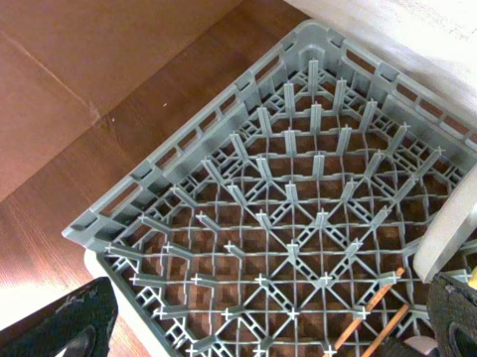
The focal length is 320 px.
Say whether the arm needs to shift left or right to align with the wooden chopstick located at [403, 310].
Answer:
right
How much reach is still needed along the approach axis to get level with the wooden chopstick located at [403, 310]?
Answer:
22.2 centimeters
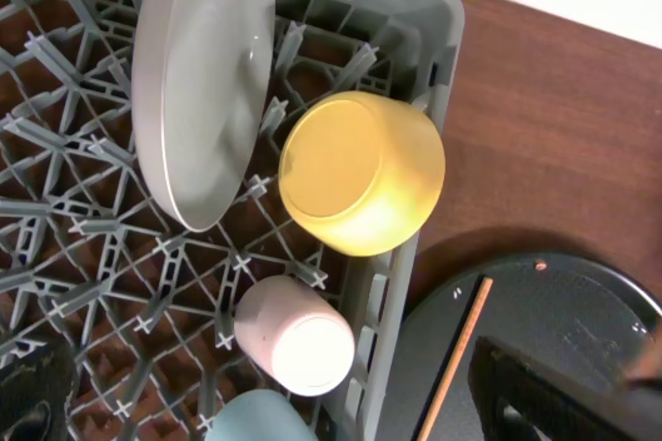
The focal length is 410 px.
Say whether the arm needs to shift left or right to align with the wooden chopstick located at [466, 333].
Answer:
right
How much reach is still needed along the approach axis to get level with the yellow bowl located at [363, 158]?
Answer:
17.1 centimeters
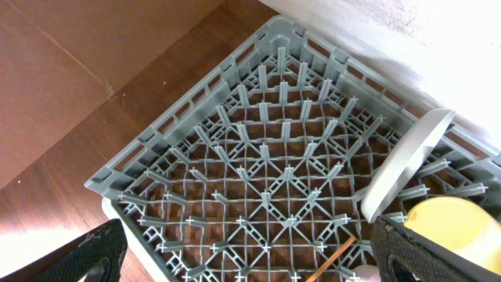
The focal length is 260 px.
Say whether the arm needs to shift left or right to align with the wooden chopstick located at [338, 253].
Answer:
right
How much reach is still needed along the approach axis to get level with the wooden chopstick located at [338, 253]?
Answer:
20.8 centimeters
